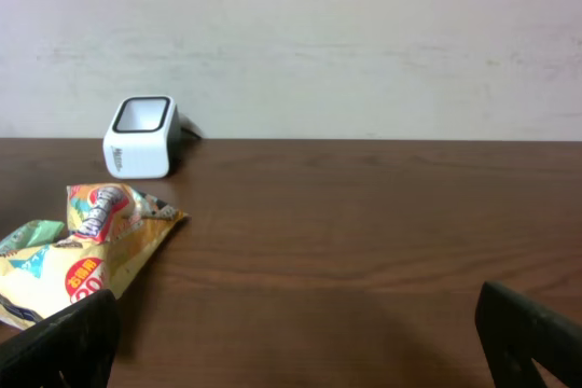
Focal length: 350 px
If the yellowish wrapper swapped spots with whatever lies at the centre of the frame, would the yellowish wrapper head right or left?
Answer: Right
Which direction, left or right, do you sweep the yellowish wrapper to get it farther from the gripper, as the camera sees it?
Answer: Left
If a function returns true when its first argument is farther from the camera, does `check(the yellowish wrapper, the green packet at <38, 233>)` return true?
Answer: No
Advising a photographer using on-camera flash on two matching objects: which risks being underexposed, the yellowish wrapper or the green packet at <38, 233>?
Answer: The green packet
